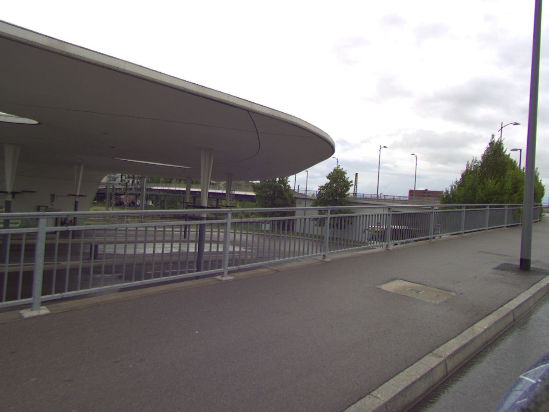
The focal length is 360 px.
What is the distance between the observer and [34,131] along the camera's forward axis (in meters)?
17.7

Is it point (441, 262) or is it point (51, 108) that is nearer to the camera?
point (441, 262)

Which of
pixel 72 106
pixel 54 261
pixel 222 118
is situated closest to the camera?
pixel 72 106

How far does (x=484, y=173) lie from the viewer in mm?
18750

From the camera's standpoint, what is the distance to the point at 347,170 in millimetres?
56996

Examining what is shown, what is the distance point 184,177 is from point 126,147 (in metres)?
24.1

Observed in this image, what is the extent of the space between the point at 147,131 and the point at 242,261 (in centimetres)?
1635

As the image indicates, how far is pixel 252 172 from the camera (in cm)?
2929

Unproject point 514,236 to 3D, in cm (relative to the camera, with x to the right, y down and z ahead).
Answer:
(772, 93, 1267)

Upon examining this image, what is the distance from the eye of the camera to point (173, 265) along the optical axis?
2395 centimetres

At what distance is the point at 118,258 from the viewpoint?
78.7 ft

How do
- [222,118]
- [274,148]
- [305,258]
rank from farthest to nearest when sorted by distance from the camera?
[305,258] > [274,148] > [222,118]

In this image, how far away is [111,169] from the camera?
36.2 m

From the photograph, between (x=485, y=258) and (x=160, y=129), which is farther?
(x=160, y=129)

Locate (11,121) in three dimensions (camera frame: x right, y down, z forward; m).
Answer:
(-12.79, -3.95, 16.47)

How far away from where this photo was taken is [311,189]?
6323 centimetres

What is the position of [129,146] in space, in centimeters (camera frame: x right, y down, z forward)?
(-750, -297, 1807)

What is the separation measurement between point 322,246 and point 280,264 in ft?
71.2

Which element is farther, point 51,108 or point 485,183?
point 485,183

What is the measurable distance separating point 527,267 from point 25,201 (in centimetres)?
4369

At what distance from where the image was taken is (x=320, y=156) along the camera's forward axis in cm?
2189

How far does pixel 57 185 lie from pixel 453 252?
4225 centimetres

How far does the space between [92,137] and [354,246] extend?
13794 mm
